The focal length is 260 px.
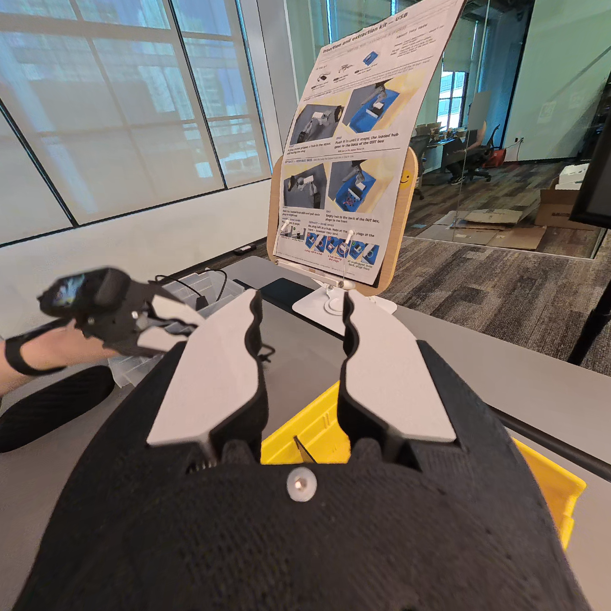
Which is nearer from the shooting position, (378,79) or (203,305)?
(378,79)

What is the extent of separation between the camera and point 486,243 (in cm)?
245.2

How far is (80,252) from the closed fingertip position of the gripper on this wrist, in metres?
3.048

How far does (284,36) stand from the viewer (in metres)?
2.656

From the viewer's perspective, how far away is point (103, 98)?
7.296 feet

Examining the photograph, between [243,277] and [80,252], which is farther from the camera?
[80,252]

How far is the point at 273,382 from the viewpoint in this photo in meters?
0.470

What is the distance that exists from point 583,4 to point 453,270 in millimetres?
5650

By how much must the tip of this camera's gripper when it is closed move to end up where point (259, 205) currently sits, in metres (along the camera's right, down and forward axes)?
(-0.613, -1.330, 3.280)

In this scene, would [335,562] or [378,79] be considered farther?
[378,79]

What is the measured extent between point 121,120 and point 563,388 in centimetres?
337.1

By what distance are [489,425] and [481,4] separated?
7183 mm

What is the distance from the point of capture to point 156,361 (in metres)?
0.513

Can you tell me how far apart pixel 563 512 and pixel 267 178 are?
12.536 ft

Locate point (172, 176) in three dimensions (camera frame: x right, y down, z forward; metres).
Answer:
(-1.412, -1.378, 2.730)

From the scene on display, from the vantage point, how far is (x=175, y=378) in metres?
0.078

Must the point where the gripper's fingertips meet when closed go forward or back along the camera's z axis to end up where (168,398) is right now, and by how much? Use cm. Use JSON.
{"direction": "back", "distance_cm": 7.4}

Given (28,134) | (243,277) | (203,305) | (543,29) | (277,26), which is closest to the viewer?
(203,305)

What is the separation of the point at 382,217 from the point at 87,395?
24.62 inches

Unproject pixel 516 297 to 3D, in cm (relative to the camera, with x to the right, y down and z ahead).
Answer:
(140.4, -5.4, 170.5)

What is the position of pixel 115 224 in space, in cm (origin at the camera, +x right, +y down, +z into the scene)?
(-182.3, -77.6, 246.5)

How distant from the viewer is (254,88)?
3.004m

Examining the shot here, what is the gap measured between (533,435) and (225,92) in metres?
3.747

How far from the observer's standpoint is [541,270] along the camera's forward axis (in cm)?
193.3

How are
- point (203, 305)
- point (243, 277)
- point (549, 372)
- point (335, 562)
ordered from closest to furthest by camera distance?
1. point (335, 562)
2. point (549, 372)
3. point (203, 305)
4. point (243, 277)

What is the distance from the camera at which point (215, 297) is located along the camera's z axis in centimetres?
74.7

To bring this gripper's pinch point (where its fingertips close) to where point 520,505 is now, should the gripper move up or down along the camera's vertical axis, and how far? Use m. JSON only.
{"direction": "down", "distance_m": 0.046}
